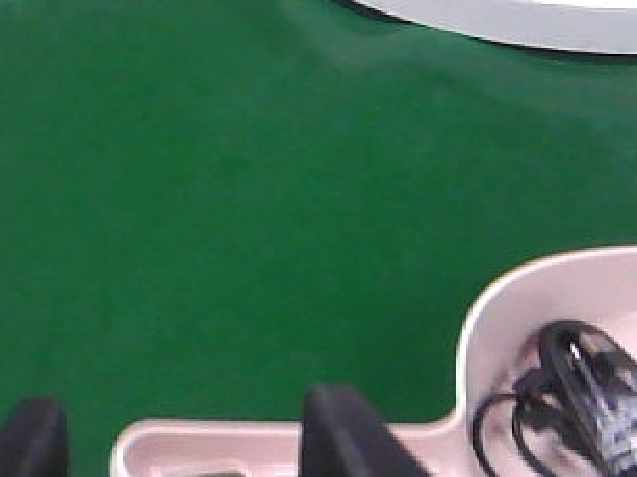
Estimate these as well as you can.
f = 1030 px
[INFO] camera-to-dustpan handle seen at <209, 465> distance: 34.6cm
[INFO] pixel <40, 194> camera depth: 56.6cm
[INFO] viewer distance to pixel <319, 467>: 11.2cm
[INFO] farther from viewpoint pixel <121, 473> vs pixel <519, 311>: pixel <519, 311>
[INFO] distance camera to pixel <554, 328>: 46.1cm
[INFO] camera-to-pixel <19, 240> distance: 54.0cm
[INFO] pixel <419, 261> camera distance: 52.3cm
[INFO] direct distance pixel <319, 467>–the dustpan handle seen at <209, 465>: 24.2cm
